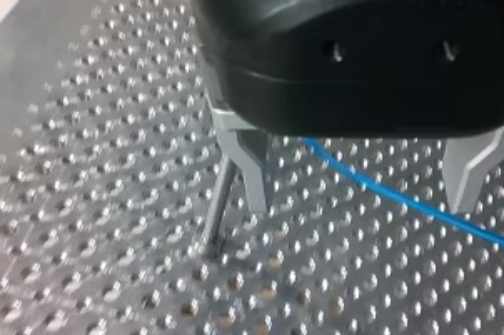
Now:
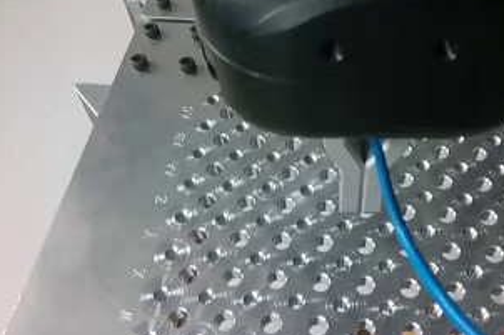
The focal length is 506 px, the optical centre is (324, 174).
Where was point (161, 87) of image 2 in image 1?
out of view
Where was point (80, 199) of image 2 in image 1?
[10, 33]
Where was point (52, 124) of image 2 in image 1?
out of view
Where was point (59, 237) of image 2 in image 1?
out of view
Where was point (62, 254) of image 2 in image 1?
out of view
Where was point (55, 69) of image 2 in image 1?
out of view
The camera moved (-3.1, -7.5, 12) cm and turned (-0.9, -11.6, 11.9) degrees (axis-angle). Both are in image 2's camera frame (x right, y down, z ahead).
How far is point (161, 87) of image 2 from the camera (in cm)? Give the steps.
In image 1: out of view, so can't triangulate
Estimated depth ≈ 30.1 cm
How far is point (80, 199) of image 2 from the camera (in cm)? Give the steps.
In image 1: (10, 33)
Lens distortion: small
Without the rotation = (10, 33) rotated by (0.9, 11.6, -11.9) degrees = (116, 90)
Disparity in y = 90 - 199 = -109 px
Pixels from centre = 90 - 174 = -84 px
Depth = (focal length · move down - pixels from centre · move ahead) / disparity = (506 · (-7.5) - (-84) · 12) / (-109) = (-3795 - (-1008)) / (-109) = -2787 / (-109) = 25.6 cm
